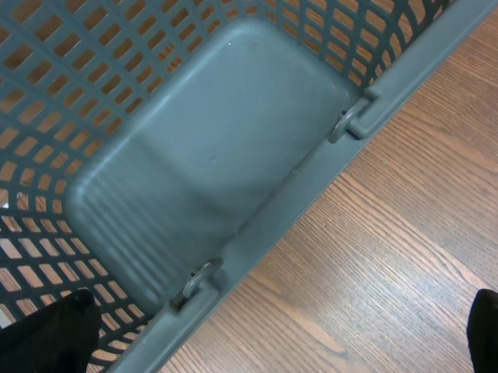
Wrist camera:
Prompt: does the gripper need to shift left to line up with the grey basket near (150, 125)
[A] No
[B] Yes
Response: B

Prompt: If the hand keeps moving straight where it points, how far until the fingertips are level with the grey basket?
[A] 370 mm
[B] 234 mm
Response: A

